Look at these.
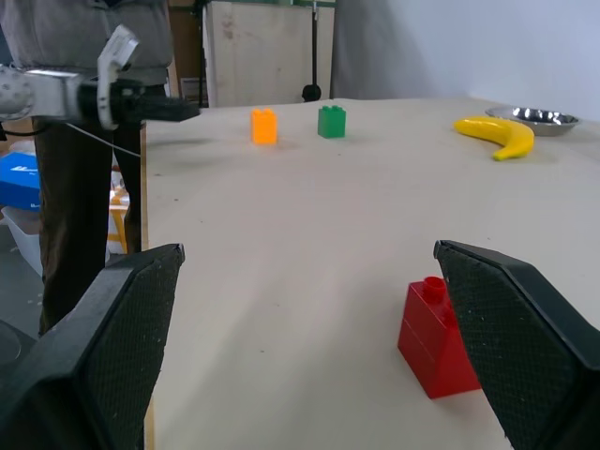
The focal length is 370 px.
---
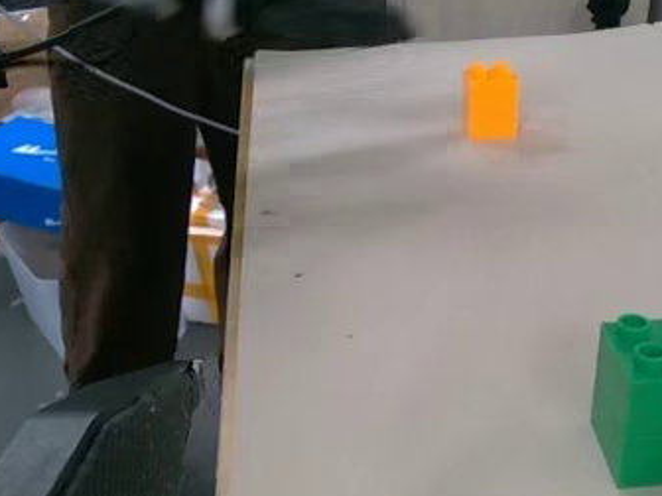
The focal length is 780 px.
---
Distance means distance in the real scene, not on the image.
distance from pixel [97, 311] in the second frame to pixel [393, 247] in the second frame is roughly 81 centimeters
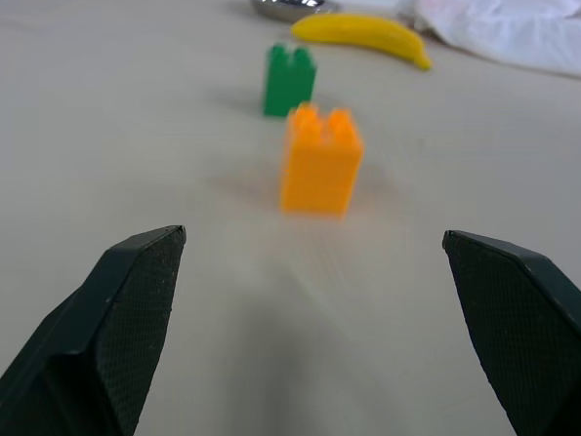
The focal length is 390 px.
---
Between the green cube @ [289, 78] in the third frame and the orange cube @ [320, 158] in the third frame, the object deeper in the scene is the green cube.
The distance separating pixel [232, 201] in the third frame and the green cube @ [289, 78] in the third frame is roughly 12 centimeters.
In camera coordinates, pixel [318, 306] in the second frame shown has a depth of 33 centimeters.
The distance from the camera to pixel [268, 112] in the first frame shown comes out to 50 centimeters.
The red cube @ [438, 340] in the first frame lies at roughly 14 centimeters from the camera.
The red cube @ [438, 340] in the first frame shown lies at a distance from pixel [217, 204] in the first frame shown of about 23 centimeters.
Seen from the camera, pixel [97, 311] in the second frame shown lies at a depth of 110 centimeters.
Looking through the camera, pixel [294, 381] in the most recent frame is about 12 centimeters away.
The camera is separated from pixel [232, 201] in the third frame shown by 20 centimeters.
